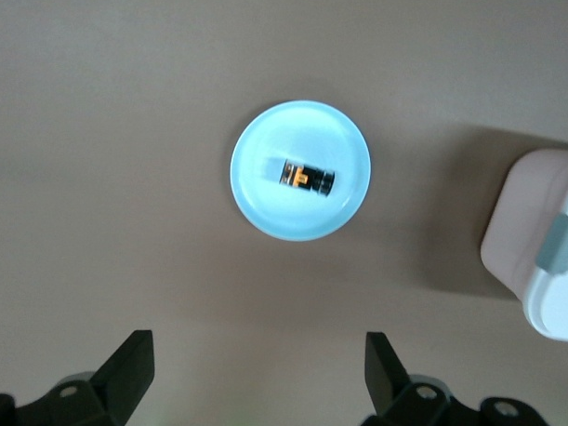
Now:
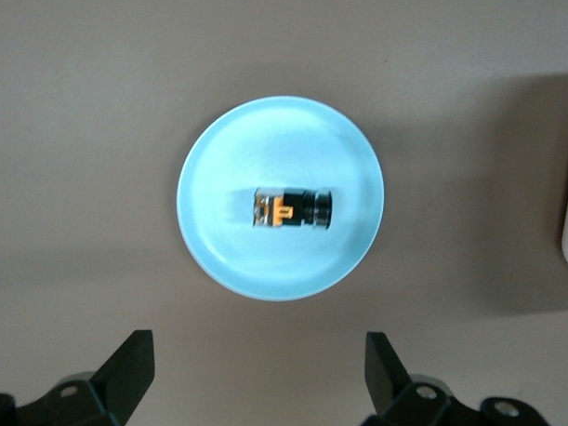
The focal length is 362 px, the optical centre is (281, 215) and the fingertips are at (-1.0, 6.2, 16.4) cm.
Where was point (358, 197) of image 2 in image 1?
[351, 181]
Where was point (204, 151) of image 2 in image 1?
[257, 127]
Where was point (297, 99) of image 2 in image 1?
[326, 107]
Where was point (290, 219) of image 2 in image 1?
[304, 184]
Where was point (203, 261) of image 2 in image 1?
[238, 201]
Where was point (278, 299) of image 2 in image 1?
[282, 238]
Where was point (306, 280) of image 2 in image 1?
[304, 229]
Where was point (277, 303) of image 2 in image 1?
[281, 241]
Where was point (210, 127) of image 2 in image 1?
[265, 112]
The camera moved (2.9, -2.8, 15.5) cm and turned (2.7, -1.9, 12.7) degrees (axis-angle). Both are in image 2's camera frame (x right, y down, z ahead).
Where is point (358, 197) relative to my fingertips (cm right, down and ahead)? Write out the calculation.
In image 1: (351, 181)
Lens distortion: small
Corrected for the turn = (351, 181) rotated by (-2.7, 1.9, -12.7) degrees = (356, 182)
Parallax in y = 182 - 197 = -15 px
Pixels from centre = 182 - 215 = -33 px
Depth = (focal length · move down - pixels from centre · move ahead) / parallax = (362 · (-2.8) - (-33) · 15.5) / (-15) = (-1013.6 - (-511.5)) / (-15) = -502.1 / (-15) = 33.5 cm
Right of the camera = (x - centre x) · depth / focal length = (358 - 281) · 33.5 / 362 = 7.1 cm
Down from the camera = (y - centre y) · depth / focal length = (197 - 215) · 33.5 / 362 = -1.7 cm
Offset = (right, down, depth) - fingertips = (7.1, -1.7, 33.5) - (-1.0, 6.2, 16.4) = (8.1, -7.9, 17.1) cm
Would closing now pinch that exact spot? no
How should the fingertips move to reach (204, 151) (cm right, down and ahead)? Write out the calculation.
In image 1: (257, 127)
Lens distortion: small
Corrected for the turn = (257, 127) rotated by (-2.7, 1.9, -12.7) degrees = (252, 151)
Parallax in x = 252 - 204 = 48 px
Pixels from centre = 252 - 281 = -29 px
Depth = (focal length · move right - pixels from centre · move ahead) / parallax = (362 · 2.9 - (-29) · 15.5) / 48 = (1049.8 - (-449.5)) / 48 = 1499.3 / 48 = 31.2 cm
Right of the camera = (x - centre x) · depth / focal length = (204 - 281) · 31.2 / 362 = -6.6 cm
Down from the camera = (y - centre y) · depth / focal length = (151 - 215) · 31.2 / 362 = -5.5 cm
Offset = (right, down, depth) - fingertips = (-6.6, -5.5, 31.2) - (-1.0, 6.2, 16.4) = (-5.6, -11.7, 14.8) cm
Would closing now pinch that exact spot? no
